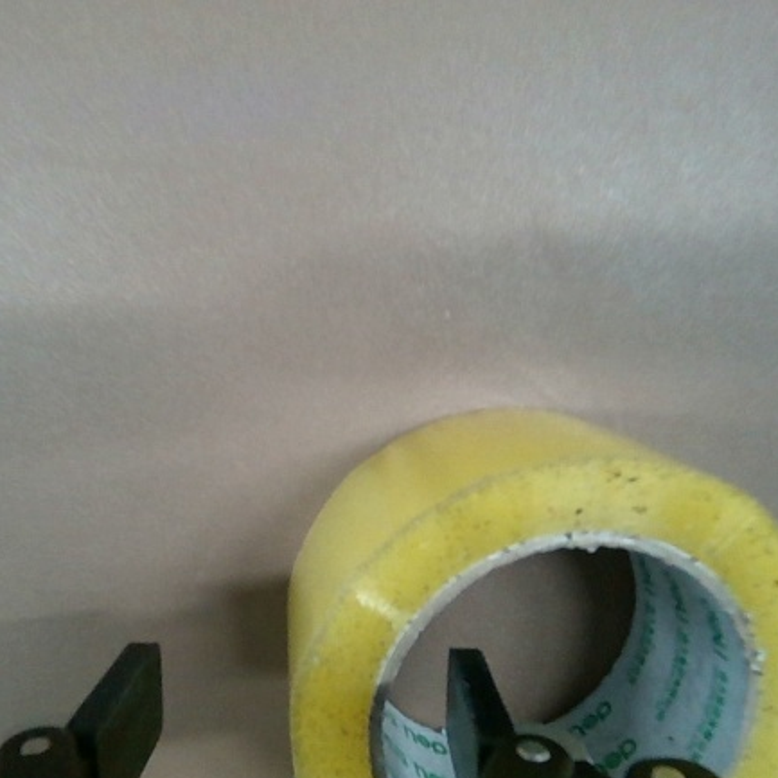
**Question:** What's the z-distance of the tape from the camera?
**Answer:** Maybe 146 millimetres.

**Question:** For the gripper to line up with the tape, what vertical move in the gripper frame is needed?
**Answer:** Roughly 13 millimetres up.

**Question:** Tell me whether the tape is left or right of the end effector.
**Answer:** I'd say right.

